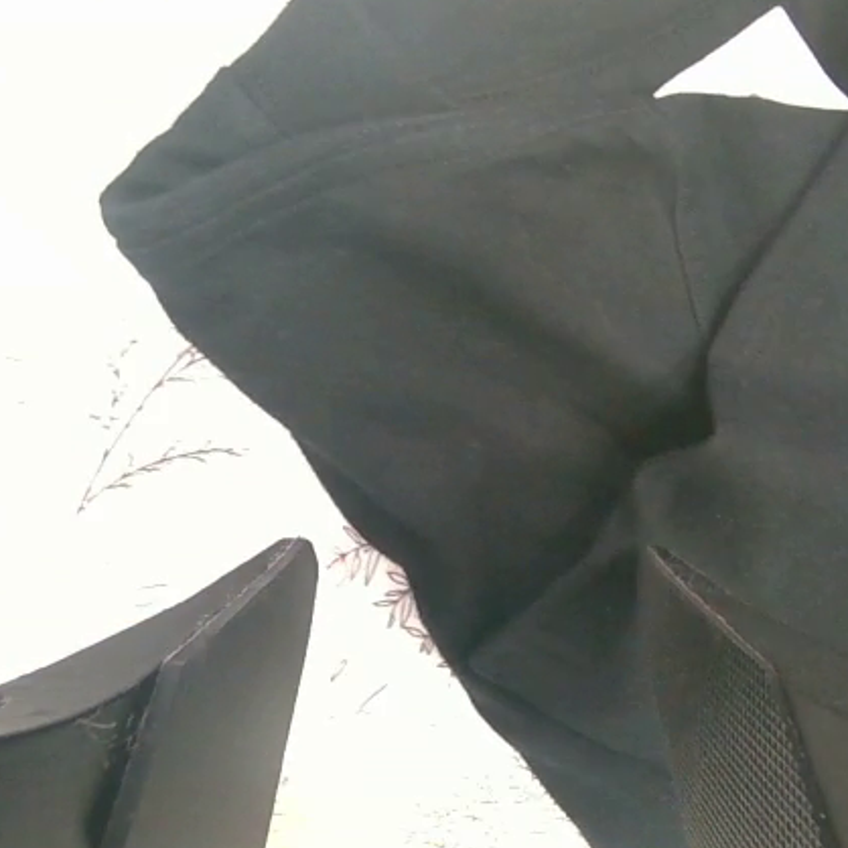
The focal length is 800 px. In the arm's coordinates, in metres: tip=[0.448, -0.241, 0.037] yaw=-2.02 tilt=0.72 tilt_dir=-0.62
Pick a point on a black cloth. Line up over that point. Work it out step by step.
Black cloth: pixel (567, 319)
Going straight down, the gripper lands at: (464, 548)
Gap right in the image ≈ 0.018 m
Gap up in the image ≈ 0.044 m
Image right, in the arm's axes = (cos(yaw), sin(yaw)) = (cos(-2.02), sin(-2.02)) = (-0.434, -0.901)
Image up, in the arm's axes = (-sin(yaw), cos(yaw)) = (0.901, -0.434)
Move = gap right × image right + gap up × image up = 0.018 × (-0.434, -0.901) + 0.044 × (0.901, -0.434) = (0.032, -0.035) m
Target = tip + move = (0.448, -0.241) + (0.032, -0.035) = (0.480, -0.276) m
Length of the move = √(0.032² + (-0.035)²) = 0.047 m
Lined up already (within 0.02 m)? 0.047 ≥ 0.02, so no
